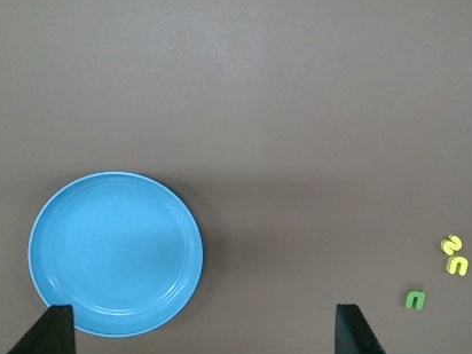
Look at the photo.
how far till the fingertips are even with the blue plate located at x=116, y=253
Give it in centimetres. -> ~36.0 centimeters
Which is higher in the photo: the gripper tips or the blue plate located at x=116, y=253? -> the blue plate located at x=116, y=253
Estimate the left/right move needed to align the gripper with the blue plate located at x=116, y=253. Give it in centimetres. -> 13.1 centimeters left
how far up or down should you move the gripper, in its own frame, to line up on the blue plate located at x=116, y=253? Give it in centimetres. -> 9.9 centimeters down
